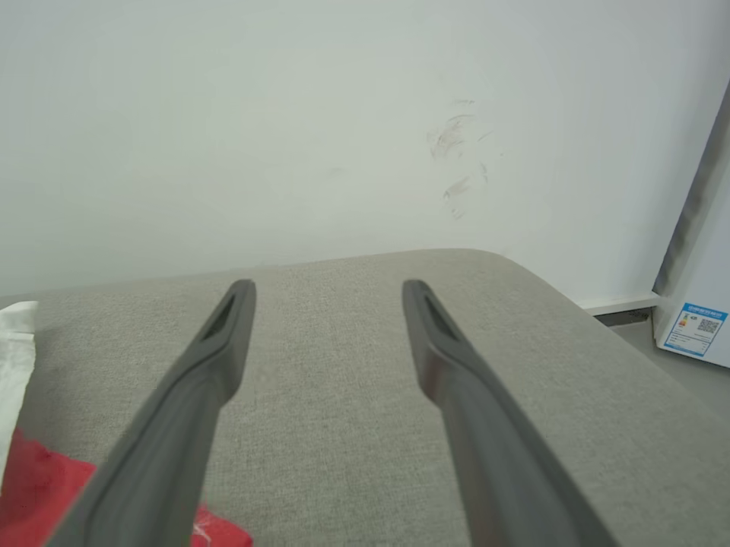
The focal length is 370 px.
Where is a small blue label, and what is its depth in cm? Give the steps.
Pixel: (700, 321)
Edges: (676, 320), (713, 338)
Apparent span = √((713 - 676)² + (338 - 320)²) = 41 px
True span ≈ 7.8 cm
Depth = focal length · true span / apparent span = 370 · 7.8 / 41 = 70.4 cm
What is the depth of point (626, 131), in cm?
65.9
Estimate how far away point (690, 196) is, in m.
0.743
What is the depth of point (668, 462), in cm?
21.5
